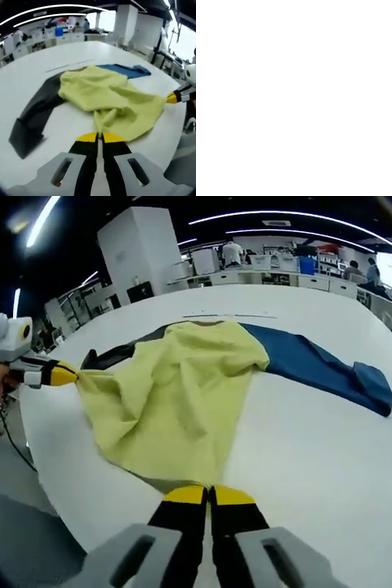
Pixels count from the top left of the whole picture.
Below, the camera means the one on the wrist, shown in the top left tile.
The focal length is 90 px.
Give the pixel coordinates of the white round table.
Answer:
(1,94)

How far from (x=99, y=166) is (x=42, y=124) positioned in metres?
0.166

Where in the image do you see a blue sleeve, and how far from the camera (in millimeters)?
(126, 70), 419 millimeters

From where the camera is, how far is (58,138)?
167 millimetres

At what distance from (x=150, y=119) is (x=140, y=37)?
16.403 ft

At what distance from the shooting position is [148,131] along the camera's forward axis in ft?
0.633

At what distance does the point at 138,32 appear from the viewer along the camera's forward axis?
3.278m

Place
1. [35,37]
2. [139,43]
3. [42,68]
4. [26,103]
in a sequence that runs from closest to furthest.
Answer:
[26,103] → [42,68] → [35,37] → [139,43]

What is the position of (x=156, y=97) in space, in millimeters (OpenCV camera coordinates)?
(197, -2, 247)

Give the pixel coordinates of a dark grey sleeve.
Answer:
(36, 116)

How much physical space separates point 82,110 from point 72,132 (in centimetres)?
6.8

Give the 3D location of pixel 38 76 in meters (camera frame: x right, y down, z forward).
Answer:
(-0.279, -0.099, 0.325)

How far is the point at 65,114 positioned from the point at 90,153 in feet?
0.541

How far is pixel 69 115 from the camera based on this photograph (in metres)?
0.212

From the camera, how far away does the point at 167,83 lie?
399 mm

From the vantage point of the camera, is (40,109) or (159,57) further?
(159,57)

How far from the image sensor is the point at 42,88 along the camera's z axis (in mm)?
262

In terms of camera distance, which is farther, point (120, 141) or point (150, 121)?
point (150, 121)

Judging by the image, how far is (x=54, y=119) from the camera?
199 millimetres

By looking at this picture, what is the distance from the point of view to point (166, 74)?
0.501 metres
